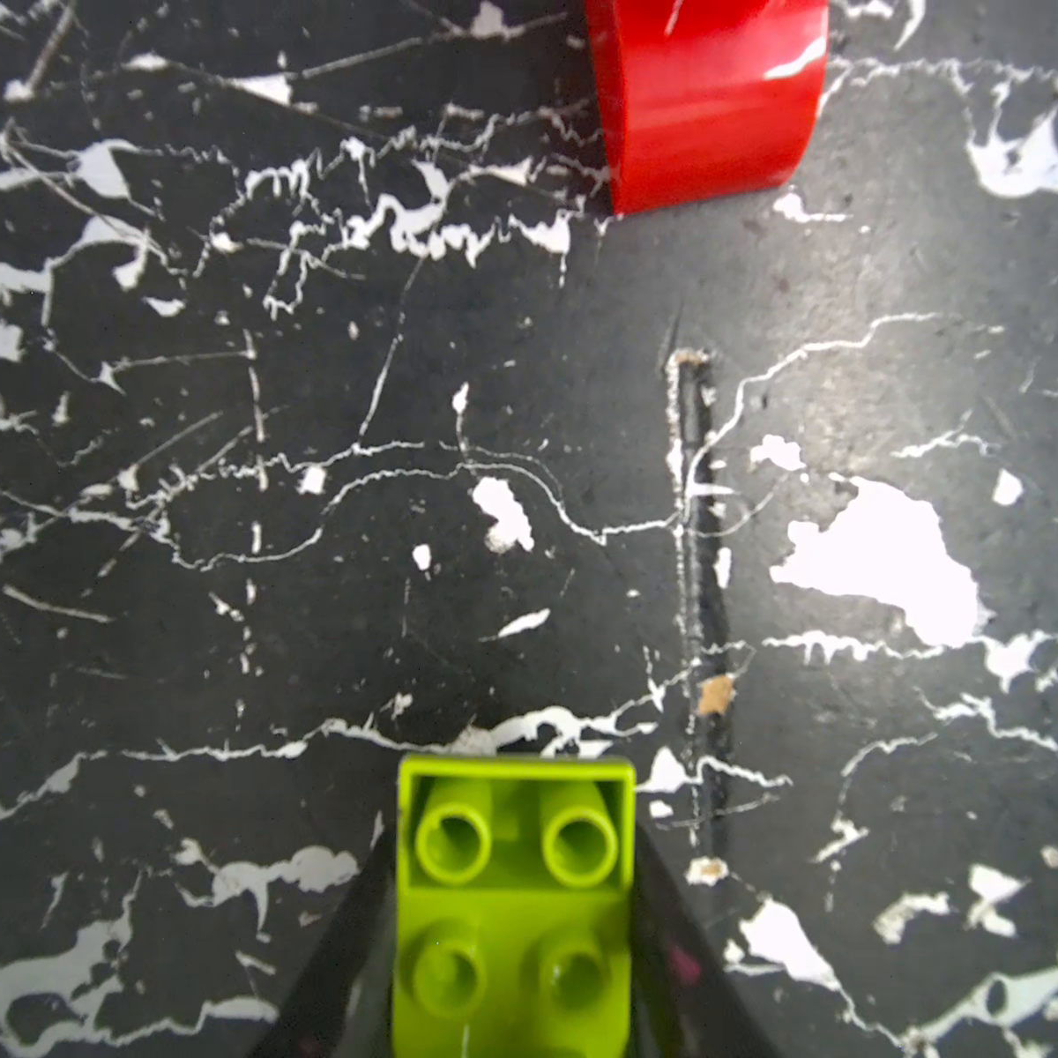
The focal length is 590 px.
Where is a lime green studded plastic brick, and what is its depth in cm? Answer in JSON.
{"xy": [517, 828], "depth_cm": 7.7}
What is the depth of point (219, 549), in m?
0.109
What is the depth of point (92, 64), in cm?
10.1
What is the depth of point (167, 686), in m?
0.111
